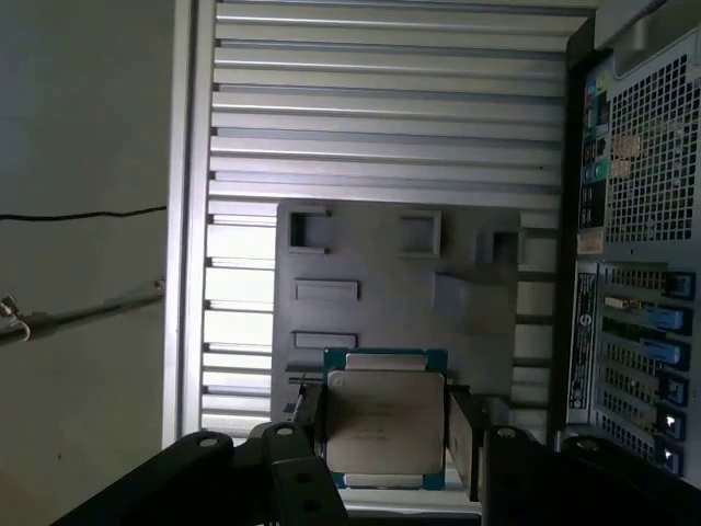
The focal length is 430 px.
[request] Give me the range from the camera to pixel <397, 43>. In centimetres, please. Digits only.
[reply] 38.6
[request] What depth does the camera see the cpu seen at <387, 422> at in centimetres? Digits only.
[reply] 15.6
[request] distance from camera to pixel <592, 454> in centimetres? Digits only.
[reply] 10.5
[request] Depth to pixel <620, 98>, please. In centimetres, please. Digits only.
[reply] 31.9
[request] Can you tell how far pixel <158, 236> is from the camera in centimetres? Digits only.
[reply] 124.5
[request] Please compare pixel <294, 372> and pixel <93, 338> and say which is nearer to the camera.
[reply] pixel <294, 372>
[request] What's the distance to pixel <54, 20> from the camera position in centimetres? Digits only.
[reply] 123.5
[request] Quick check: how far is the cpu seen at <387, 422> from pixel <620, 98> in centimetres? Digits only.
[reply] 30.8
